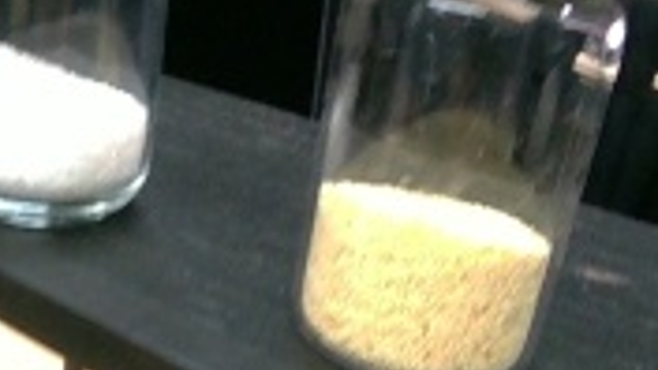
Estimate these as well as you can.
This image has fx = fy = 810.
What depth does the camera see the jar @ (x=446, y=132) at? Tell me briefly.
The jar @ (x=446, y=132) sits about 15.6 cm away.
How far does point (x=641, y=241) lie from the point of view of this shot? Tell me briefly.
It's 29.3 cm away.
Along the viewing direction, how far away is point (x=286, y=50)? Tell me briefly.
Point (x=286, y=50) sits about 143.9 cm away.
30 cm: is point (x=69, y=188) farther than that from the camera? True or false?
False
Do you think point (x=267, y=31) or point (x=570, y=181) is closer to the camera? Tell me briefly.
The nearer one is point (x=570, y=181).
